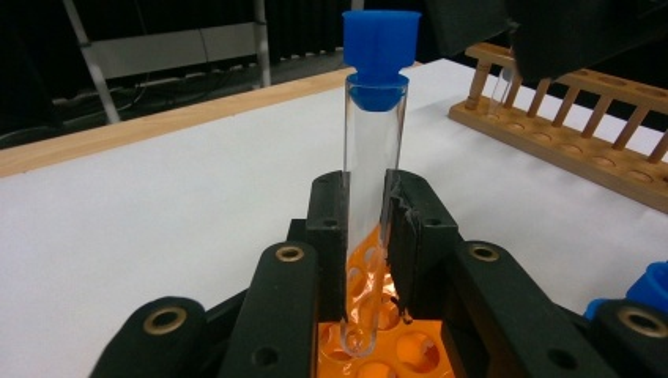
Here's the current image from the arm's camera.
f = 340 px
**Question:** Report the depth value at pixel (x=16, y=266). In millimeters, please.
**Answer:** 224 mm

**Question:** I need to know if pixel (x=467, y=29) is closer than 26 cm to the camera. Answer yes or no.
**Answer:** yes

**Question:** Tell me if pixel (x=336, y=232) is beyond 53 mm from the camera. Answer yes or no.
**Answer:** yes

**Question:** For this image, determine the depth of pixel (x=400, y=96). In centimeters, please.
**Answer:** 6.8 cm

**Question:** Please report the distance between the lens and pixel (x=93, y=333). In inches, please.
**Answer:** 7.5 in

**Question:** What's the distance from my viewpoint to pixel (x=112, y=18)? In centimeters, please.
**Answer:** 151.3 cm

